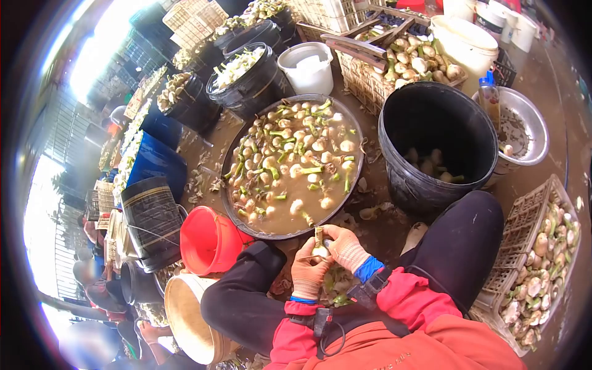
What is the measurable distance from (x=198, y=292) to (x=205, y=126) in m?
1.21

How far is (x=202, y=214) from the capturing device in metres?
0.68

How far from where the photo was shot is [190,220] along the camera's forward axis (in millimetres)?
665

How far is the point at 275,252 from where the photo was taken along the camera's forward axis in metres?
0.62

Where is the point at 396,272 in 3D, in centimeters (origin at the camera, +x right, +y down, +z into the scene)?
(16.4, 16.3, 32.7)

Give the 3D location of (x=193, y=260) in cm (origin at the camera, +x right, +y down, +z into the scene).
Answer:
(-50.5, 29.6, 64.9)

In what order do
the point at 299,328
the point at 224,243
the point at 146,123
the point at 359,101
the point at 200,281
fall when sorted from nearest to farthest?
the point at 299,328 → the point at 200,281 → the point at 224,243 → the point at 359,101 → the point at 146,123

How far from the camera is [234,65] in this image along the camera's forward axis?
73.0 centimetres

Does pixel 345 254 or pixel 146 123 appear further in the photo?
pixel 146 123

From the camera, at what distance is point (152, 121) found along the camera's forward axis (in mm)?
1487

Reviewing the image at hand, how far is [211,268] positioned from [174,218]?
39.0cm

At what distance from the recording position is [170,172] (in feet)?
3.56

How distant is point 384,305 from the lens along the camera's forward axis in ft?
0.99

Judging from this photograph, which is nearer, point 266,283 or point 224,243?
point 266,283

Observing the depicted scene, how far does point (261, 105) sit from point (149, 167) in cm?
85.7

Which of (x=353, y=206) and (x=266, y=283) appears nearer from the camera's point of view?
(x=266, y=283)

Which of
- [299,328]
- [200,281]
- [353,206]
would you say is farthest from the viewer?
[353,206]

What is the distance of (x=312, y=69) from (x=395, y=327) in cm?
100.5

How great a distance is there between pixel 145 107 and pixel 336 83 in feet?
5.39

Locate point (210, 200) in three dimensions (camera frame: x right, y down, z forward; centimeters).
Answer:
(-60.1, 5.8, 100.6)

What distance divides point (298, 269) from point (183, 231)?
0.58 m

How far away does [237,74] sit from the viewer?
26.95 inches

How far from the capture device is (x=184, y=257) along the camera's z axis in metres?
0.63
